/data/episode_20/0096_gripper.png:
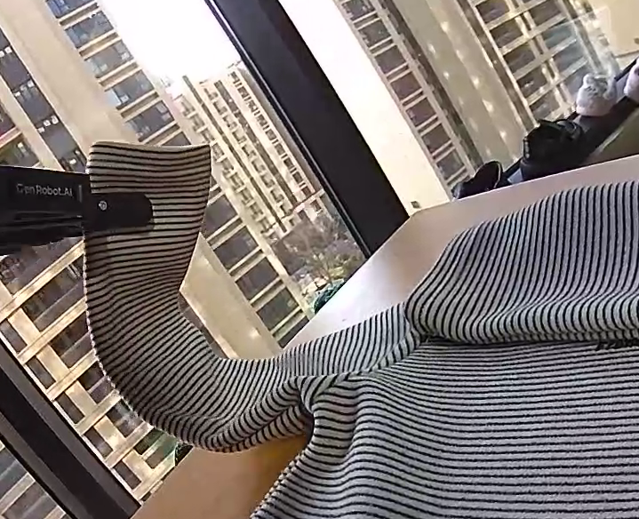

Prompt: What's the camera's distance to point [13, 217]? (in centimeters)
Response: 25.3cm

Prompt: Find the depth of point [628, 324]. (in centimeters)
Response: 24.0cm

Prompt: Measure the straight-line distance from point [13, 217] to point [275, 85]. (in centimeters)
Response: 92.3cm

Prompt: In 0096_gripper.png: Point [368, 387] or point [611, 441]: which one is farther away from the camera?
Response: Point [368, 387]

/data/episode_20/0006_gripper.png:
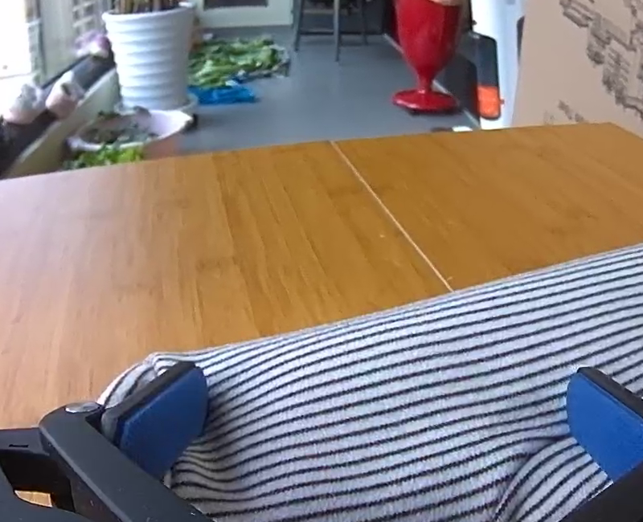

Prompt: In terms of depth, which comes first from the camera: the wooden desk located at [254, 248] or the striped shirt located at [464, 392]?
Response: The striped shirt

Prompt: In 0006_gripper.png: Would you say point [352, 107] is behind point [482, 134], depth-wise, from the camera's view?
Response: Yes

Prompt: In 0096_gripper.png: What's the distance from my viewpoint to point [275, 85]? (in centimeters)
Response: 113.0cm

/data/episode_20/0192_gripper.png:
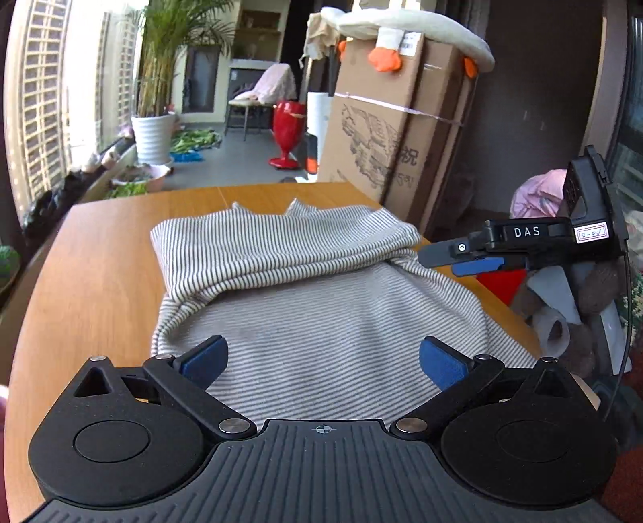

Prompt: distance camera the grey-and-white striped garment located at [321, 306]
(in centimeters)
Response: 27.1cm

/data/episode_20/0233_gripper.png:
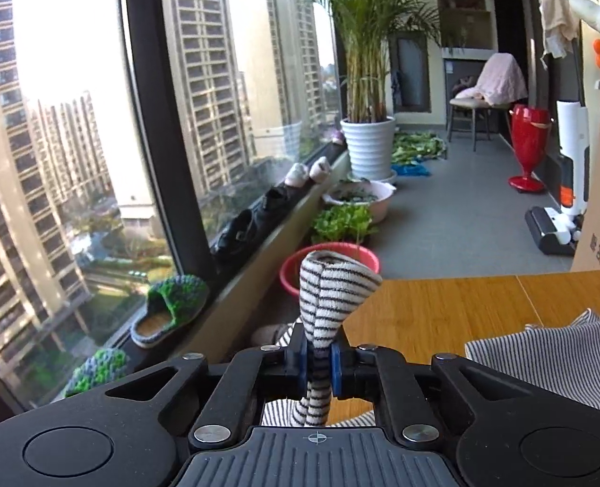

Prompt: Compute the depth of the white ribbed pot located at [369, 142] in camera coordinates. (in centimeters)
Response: 192.1cm

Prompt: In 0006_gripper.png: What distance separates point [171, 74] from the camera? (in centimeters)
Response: 194.4cm

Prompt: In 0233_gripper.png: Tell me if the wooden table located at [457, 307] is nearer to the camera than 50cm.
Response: Yes

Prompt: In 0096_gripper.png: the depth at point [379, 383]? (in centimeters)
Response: 31.8cm

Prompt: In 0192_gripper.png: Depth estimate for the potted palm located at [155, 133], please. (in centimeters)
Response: 161.2cm

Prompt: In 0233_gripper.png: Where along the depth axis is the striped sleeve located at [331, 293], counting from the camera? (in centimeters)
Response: 11.3cm

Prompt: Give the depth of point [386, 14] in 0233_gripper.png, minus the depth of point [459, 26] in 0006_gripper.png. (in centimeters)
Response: -34.8cm

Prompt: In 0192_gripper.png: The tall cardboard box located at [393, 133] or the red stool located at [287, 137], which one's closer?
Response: The tall cardboard box

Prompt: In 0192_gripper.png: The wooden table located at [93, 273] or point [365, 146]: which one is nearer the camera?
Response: The wooden table located at [93, 273]

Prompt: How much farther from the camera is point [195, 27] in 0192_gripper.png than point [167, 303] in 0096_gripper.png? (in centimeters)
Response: 117.6cm

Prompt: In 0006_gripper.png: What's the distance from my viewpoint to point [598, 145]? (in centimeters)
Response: 44.5cm

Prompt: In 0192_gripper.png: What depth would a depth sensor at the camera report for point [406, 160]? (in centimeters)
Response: 70.2cm

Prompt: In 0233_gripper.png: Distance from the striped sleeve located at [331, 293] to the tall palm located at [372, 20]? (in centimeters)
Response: 203.8cm

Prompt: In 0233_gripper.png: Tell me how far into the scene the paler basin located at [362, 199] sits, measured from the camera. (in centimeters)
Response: 164.7cm

